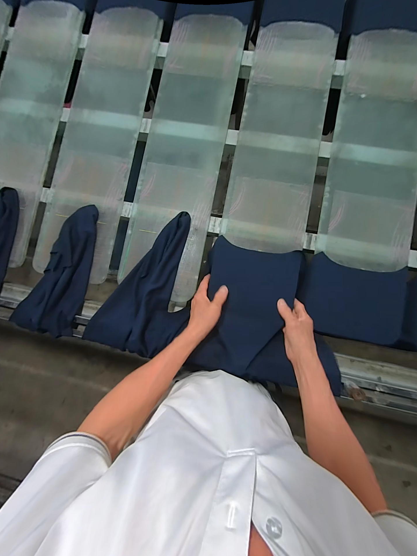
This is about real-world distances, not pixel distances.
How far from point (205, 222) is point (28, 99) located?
61.6 centimetres

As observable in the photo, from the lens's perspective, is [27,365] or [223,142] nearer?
[223,142]

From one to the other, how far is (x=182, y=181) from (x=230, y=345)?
409 millimetres

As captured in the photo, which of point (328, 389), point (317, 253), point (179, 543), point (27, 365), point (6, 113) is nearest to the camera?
point (179, 543)

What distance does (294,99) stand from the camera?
21.11 inches

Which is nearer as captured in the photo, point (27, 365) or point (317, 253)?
point (317, 253)

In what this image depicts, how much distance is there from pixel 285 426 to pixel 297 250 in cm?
36.2

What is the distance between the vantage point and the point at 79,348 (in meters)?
1.332

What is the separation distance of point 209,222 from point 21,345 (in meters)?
1.628

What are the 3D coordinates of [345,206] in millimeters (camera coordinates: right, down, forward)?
(318, -169, 509)

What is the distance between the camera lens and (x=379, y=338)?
49.3 centimetres

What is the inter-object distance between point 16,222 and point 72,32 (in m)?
0.559

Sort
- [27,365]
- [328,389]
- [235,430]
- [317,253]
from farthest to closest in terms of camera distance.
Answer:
[27,365], [317,253], [328,389], [235,430]

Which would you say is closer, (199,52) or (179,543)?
(179,543)

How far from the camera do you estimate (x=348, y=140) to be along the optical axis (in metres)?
0.534

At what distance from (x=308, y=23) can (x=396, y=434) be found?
1752mm

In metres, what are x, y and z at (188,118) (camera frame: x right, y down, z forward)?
(-0.053, -0.415, 0.550)

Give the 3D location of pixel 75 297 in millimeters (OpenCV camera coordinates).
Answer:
(-320, 46, 516)

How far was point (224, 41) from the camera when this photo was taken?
550mm

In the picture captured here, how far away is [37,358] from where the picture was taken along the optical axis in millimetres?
1412

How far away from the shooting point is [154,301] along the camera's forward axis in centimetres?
50.3

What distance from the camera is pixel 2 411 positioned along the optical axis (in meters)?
1.403

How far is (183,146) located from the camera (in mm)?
545
